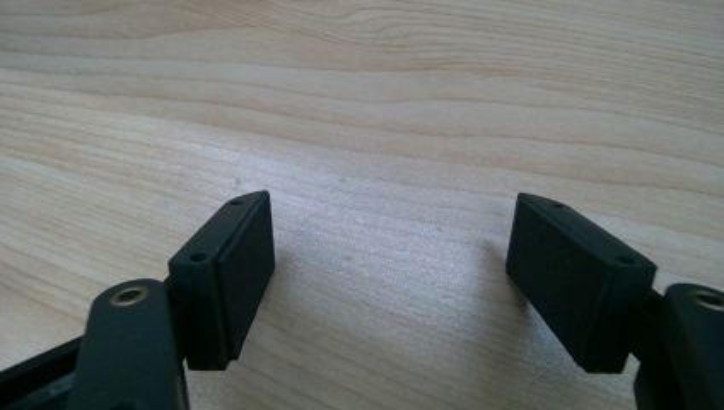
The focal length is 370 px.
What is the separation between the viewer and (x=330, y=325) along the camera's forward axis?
0.314ft

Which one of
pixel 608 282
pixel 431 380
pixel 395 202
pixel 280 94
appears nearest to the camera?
pixel 608 282

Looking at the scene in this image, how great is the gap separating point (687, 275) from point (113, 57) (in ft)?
0.684

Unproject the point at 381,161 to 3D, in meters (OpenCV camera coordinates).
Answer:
(0.007, -0.014, 0.121)

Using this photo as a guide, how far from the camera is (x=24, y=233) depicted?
0.109 m

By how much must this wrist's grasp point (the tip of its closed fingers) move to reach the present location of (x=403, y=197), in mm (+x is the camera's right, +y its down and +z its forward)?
(4, -9, 2)

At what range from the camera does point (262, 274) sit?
0.084 m

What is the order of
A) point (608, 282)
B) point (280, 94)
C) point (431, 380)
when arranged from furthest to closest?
point (280, 94) > point (431, 380) > point (608, 282)

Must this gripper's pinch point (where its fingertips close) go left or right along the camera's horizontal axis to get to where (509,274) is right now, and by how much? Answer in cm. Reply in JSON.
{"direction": "right", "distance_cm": 3.2}

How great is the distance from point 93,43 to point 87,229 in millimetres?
87

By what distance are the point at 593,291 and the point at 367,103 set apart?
0.095 m

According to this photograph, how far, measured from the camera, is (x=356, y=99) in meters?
0.134

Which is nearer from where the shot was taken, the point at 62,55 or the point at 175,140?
the point at 175,140

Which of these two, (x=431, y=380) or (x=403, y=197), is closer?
(x=431, y=380)

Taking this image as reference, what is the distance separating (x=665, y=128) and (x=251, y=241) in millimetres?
143

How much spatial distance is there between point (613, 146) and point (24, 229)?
18.8 centimetres

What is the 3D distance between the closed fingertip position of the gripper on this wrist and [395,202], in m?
0.007

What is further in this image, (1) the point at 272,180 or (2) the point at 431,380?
(1) the point at 272,180

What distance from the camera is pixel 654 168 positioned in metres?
0.121

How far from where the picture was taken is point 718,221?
111 millimetres

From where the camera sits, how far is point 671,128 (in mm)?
129

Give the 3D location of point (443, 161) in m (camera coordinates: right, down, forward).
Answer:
(0.027, -0.014, 0.121)

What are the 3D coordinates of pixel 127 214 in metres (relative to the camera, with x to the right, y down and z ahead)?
(-0.071, 0.003, 0.112)

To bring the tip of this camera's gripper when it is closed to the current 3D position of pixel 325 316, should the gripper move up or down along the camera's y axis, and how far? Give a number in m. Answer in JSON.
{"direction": "down", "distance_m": 0.023}

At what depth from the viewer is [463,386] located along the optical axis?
8.8 centimetres

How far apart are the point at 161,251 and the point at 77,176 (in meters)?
0.043

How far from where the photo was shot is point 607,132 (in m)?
0.128
